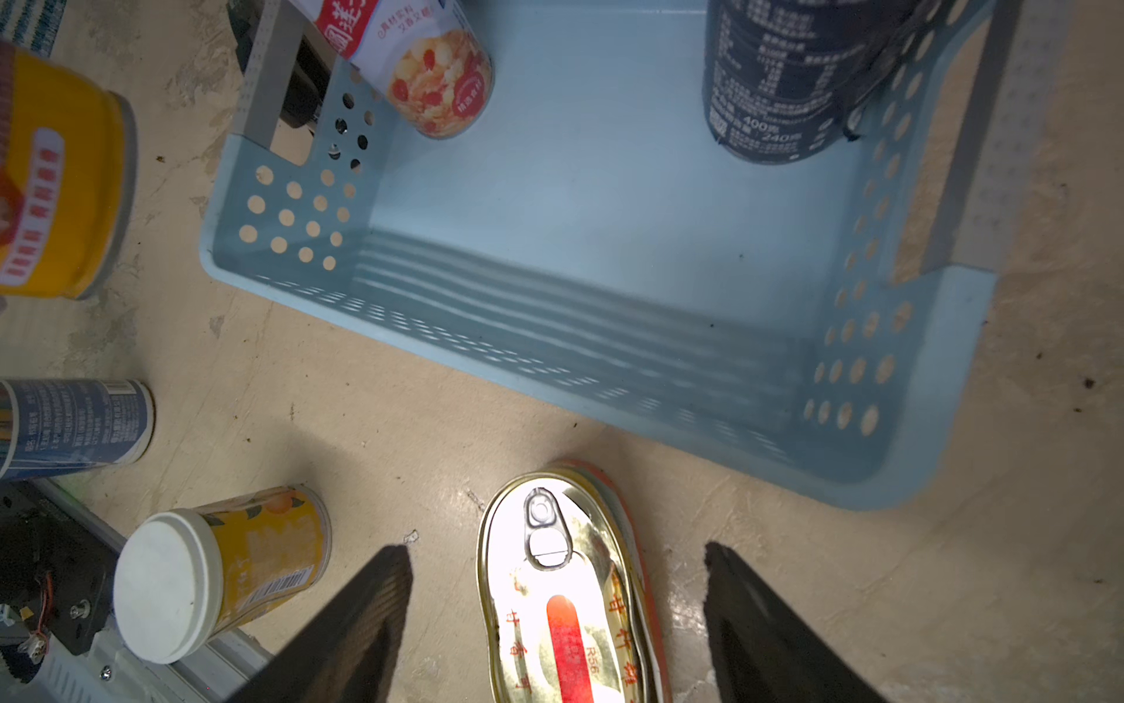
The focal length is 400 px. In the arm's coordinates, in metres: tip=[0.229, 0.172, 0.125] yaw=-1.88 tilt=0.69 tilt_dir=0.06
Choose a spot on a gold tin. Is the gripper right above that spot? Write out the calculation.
Gold tin: at (575, 642)
Where the gripper would land: (611, 505)
Offset right in the picture ≈ -0.015 m
Offset up in the picture ≈ -0.050 m
Picture right, in the arm's axes = (cos(yaw), sin(yaw)) = (cos(-1.88), sin(-1.88)) = (-0.304, -0.953)
Picture up, in the arm's axes = (-sin(yaw), cos(yaw)) = (0.953, -0.304)
Move = offset right · picture right + offset up · picture up = -0.015 · (-0.304, -0.953) + (-0.050) · (0.953, -0.304) = (-0.043, 0.029) m
Target = tip + move = (0.229, 0.172) + (-0.043, 0.029) = (0.186, 0.201) m
Distance to move = √((-0.043)² + 0.029²) = 0.052 m
Lined up (within 0.02 m)? 0.052 ≥ 0.02, so no
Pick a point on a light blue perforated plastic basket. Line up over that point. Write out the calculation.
Light blue perforated plastic basket: at (653, 282)
Where the gripper would land: (611, 505)
Offset right in the picture ≈ 0.020 m
Offset up in the picture ≈ 0.101 m
Picture right, in the arm's axes = (cos(yaw), sin(yaw)) = (cos(-1.88), sin(-1.88)) = (-0.304, -0.953)
Picture up, in the arm's axes = (-sin(yaw), cos(yaw)) = (0.953, -0.304)
Move = offset right · picture right + offset up · picture up = 0.020 · (-0.304, -0.953) + 0.101 · (0.953, -0.304) = (0.090, -0.050) m
Target = tip + move = (0.229, 0.172) + (0.090, -0.050) = (0.319, 0.122) m
Distance to move = √(0.090² + (-0.050)²) = 0.103 m
Lined up before the move (within 0.02 m)? 0.103 ≥ 0.02, so no
